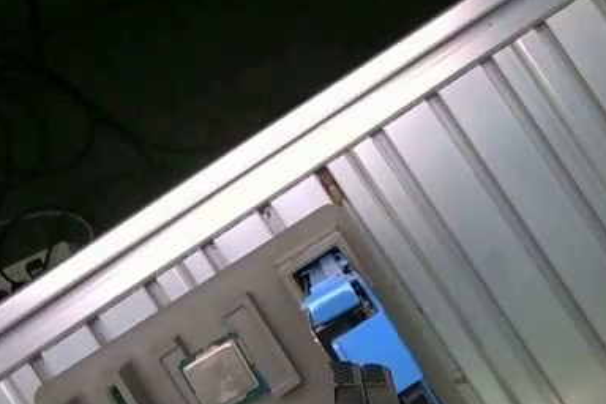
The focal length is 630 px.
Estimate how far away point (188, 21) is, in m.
1.207
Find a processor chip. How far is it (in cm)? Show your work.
Pixel: (221, 376)
Edge pixels: (195, 392), (248, 361)
Size in the image = √((248 - 195)² + (392 - 361)²) = 61 px
Actual size ≈ 3.4 cm
Depth = focal length · actual size / size in the image = 630 · 3.4 / 61 = 35.1 cm
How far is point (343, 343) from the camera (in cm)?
20.7
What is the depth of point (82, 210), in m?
1.185
